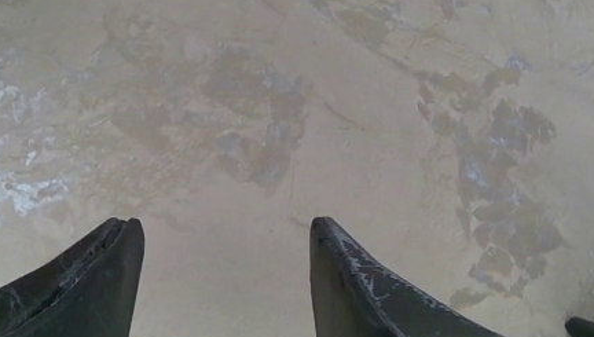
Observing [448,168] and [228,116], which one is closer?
[228,116]

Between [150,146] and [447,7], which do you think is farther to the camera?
[447,7]

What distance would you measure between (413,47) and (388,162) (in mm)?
91

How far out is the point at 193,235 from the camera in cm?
35.6

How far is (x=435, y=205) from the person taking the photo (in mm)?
427

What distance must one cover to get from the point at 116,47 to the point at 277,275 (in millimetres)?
172

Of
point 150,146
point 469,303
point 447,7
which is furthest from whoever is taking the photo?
point 447,7

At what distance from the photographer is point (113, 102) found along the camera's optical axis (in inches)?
13.64

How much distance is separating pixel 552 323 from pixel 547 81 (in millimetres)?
186

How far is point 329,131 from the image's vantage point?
1.317ft

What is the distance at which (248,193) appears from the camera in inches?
14.69

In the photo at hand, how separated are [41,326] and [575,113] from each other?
1.614ft

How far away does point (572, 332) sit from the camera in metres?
0.456

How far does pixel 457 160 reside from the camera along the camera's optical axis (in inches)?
17.31

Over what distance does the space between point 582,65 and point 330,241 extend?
1.479 ft

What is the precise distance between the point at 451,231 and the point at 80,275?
36.2 cm

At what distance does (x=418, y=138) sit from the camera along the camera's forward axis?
429 mm

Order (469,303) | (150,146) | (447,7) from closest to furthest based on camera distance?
(150,146)
(469,303)
(447,7)

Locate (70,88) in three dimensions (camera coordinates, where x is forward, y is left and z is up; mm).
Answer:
(337, 134, 47)

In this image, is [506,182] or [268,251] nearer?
[268,251]

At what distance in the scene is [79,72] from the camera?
1.117 ft

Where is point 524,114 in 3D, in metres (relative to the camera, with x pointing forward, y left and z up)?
(0.471, -0.175, 0.042)

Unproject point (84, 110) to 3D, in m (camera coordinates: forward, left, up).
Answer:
(0.339, 0.126, 0.034)
